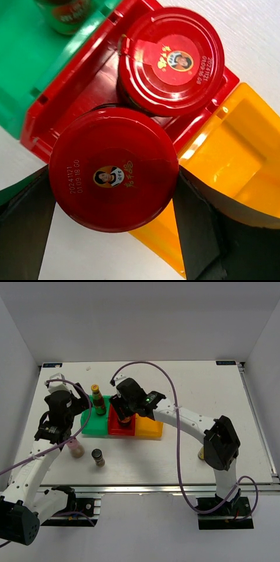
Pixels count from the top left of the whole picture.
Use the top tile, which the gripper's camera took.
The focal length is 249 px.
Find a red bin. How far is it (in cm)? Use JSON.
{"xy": [48, 119], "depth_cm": 23.5}
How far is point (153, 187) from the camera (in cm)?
12.5
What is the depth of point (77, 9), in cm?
21.1
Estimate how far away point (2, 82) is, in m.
0.28
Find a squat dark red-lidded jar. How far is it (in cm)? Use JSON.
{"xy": [112, 169], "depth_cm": 12.1}
